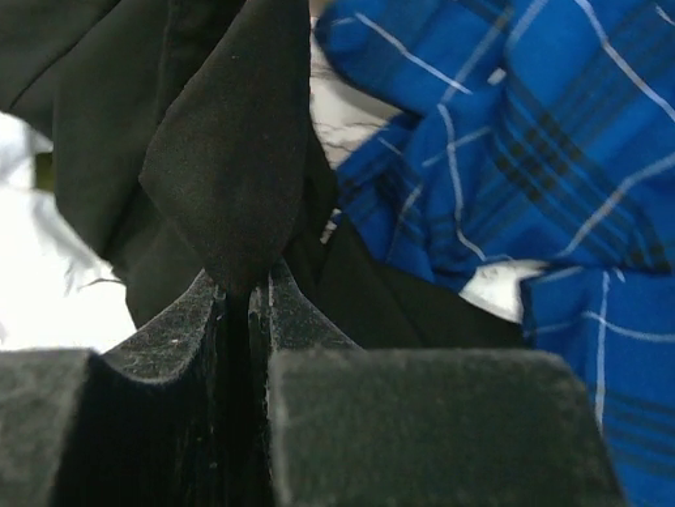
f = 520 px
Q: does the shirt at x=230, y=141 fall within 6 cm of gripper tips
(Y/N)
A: Y
